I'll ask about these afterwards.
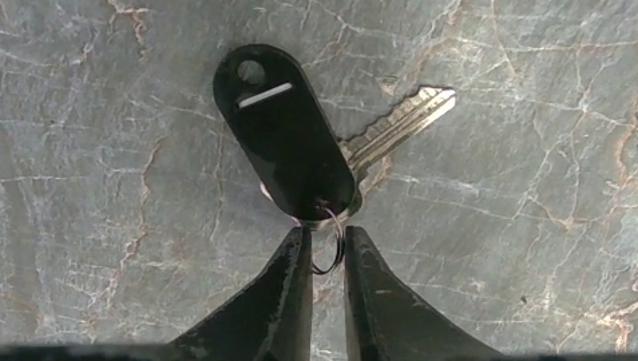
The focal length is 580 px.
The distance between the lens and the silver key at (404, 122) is 14 cm.
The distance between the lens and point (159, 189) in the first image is 15 cm.
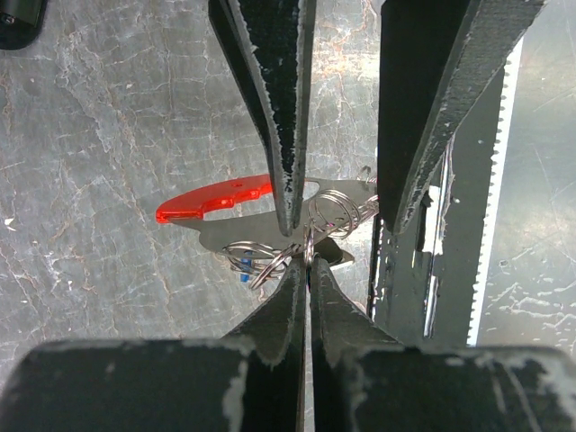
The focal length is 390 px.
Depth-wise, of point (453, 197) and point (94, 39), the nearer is point (94, 39).
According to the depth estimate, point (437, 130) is 10 cm from the camera.
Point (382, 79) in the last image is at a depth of 12 cm.
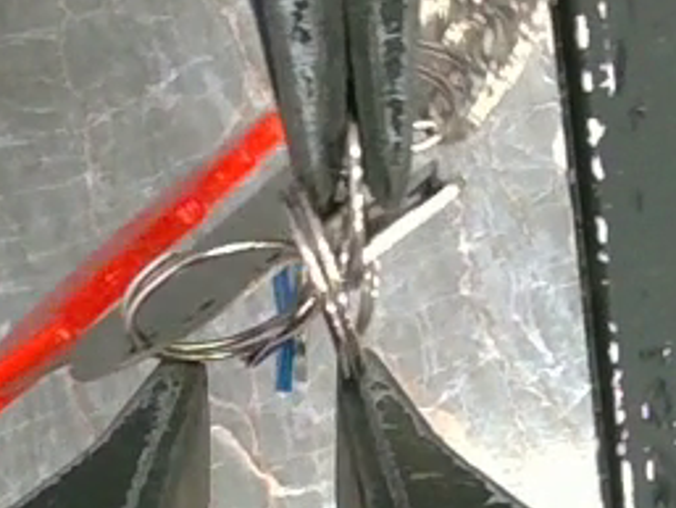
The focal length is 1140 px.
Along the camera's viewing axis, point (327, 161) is 13 cm out.
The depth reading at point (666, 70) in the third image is 39 cm.
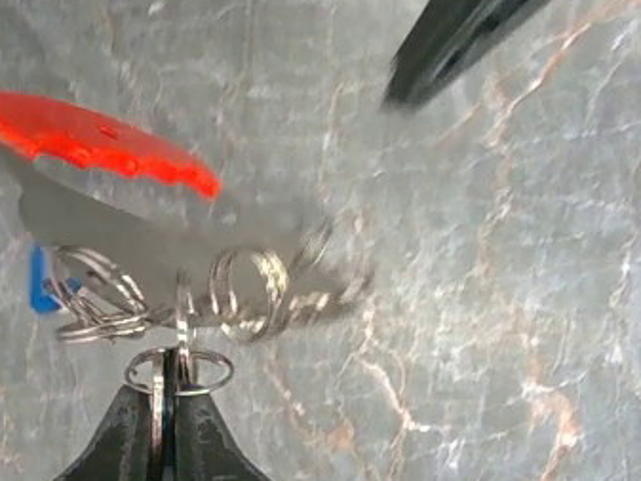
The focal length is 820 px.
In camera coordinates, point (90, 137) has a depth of 28 cm.
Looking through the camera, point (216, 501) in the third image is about 38 cm away.
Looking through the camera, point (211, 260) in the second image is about 38 cm away.
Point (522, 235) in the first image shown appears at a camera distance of 16 cm.
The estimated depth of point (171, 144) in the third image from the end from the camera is 35 cm.
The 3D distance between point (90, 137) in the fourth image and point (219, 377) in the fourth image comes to 11 cm.
